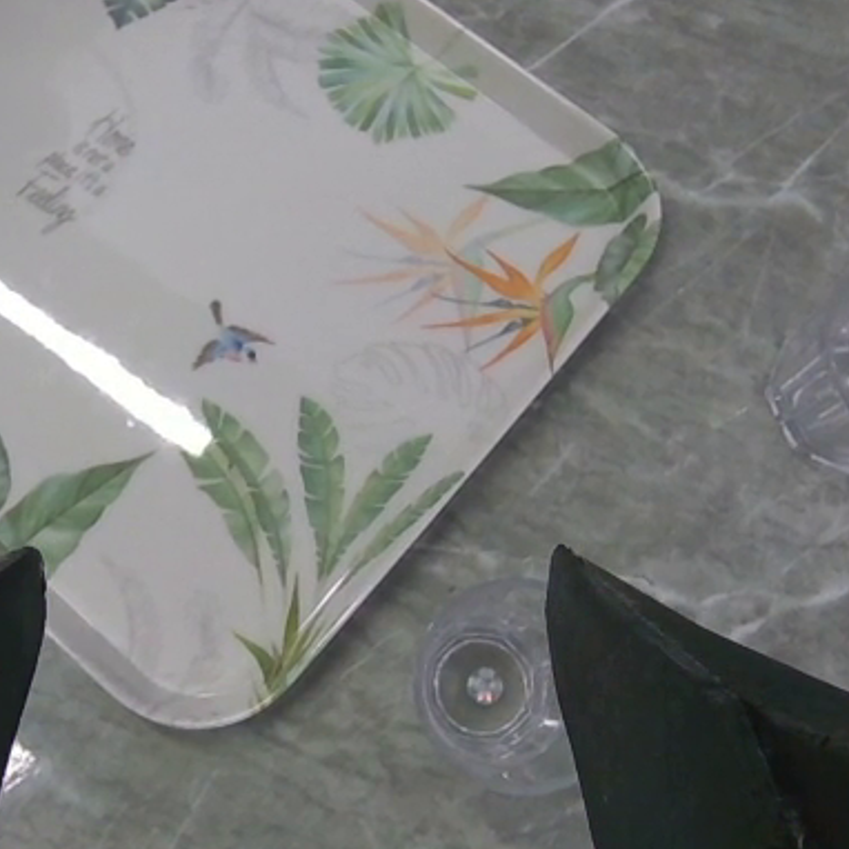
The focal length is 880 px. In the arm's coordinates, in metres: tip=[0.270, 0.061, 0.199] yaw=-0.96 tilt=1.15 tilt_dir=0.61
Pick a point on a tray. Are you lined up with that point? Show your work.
Tray: at (174, 252)
Going straight down, the gripper lands at: (311, 647)
Gap right in the picture ≈ -0.059 m
Gap up in the picture ≈ 0.163 m
Picture right, in the arm's axes = (cos(yaw), sin(yaw)) = (cos(-0.96), sin(-0.96)) = (0.574, -0.819)
Picture up, in the arm's axes = (-sin(yaw), cos(yaw)) = (0.819, 0.574)
Move = gap right × picture right + gap up × picture up = -0.059 × (0.574, -0.819) + 0.163 × (0.819, 0.574) = (0.100, 0.142) m
Target = tip + move = (0.270, 0.061) + (0.100, 0.142) = (0.370, 0.203) m
Distance to move = √(0.100² + 0.142²) = 0.174 m
Lined up (within 0.02 m)? 0.174 ≥ 0.02, so no
